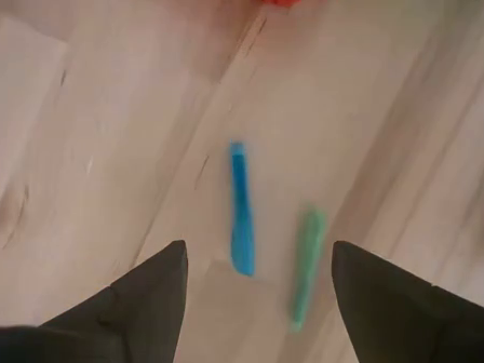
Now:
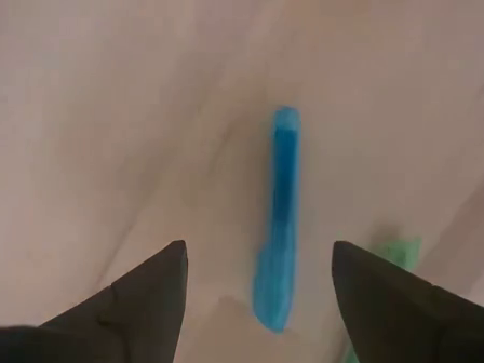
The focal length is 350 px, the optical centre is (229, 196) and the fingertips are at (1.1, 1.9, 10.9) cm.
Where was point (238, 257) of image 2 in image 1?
[219, 232]
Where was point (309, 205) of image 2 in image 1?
[258, 196]
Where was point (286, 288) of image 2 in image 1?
[250, 245]
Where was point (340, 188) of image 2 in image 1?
[276, 183]
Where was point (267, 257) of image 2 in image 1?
[237, 229]
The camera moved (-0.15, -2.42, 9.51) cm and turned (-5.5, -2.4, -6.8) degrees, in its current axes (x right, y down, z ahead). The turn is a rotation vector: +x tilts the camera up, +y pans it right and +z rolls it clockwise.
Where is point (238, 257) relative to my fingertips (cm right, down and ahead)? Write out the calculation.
In image 1: (219, 232)
Lens distortion: small
With the camera's turn undone = (219, 232) rotated by (5.5, 2.4, 6.8) degrees = (231, 198)
Shift in y = 198 - 257 = -59 px
Pixels from centre = 198 - 196 = 2 px
Depth = (focal length * move down - pixels from centre * move ahead) / shift = (350 * (-2.42) - 2 * 9.51) / (-59) = (-847 - 19.02) / (-59) = -866.02 / (-59) = 14.7 cm
Right of the camera = (x - centre x) * depth / focal length = (238 - 229) * 14.7 / 350 = 0.4 cm
Down from the camera = (y - centre y) * depth / focal length = (257 - 196) * 14.7 / 350 = 2.6 cm
From the fingertips = (right, down, depth) - fingertips = (0.4, 2.6, 14.7) - (1.1, 1.9, 10.9) = (-0.7, 0.7, 3.8) cm
Between the fingers? no
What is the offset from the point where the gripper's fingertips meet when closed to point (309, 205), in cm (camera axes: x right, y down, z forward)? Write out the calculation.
In image 1: (258, 196)
Lens distortion: small
With the camera's turn undone = (258, 196) rotated by (5.5, 2.4, 6.8) degrees = (275, 167)
Shift in y = 167 - 205 = -38 px
Pixels from centre = 167 - 196 = -29 px
Depth = (focal length * move down - pixels from centre * move ahead) / shift = (350 * (-2.42) - (-29) * 9.51) / (-38) = (-847 - (-275.79)) / (-38) = -571.21 / (-38) = 15.0 cm
Right of the camera = (x - centre x) * depth / focal length = (309 - 229) * 15.0 / 350 = 3.4 cm
Down from the camera = (y - centre y) * depth / focal length = (205 - 196) * 15.0 / 350 = 0.4 cm
From the fingertips = (right, down, depth) - fingertips = (3.4, 0.4, 15.0) - (1.1, 1.9, 10.9) = (2.3, -1.5, 4.1) cm
Between the fingers? no
